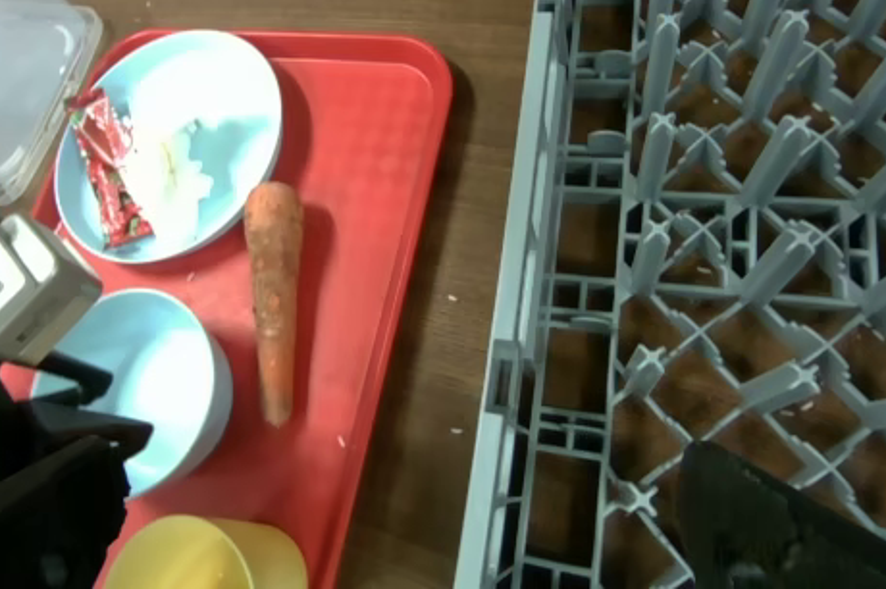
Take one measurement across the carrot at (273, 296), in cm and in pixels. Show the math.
Physical size: about 14.2 cm
Opposite edges: (273, 183), (273, 424)
Size in pixels = 424 - 183 = 241 px
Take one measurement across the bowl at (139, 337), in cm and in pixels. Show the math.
Physical size: about 11.4 cm
Opposite edges: (112, 295), (196, 464)
Size in pixels = sqrt((196 - 112)^2 + (464 - 295)^2) = 189 px
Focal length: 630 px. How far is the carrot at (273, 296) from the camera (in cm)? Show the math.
Depth = focal length * physical size / size in pixels = 630 * 14.2 / 241 = 37.1 cm
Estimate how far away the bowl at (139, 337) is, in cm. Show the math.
Depth = focal length * physical size / size in pixels = 630 * 11.4 / 189 = 38.0 cm
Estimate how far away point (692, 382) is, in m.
0.313
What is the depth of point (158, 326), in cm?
39.3
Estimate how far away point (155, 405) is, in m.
0.388
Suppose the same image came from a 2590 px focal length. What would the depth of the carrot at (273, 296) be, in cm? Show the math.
Depth = focal length * physical size / size in pixels = 2590 * 14.2 / 241 = 152.6 cm
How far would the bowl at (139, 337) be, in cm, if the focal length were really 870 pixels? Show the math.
Depth = focal length * physical size / size in pixels = 870 * 11.4 / 189 = 52.5 cm
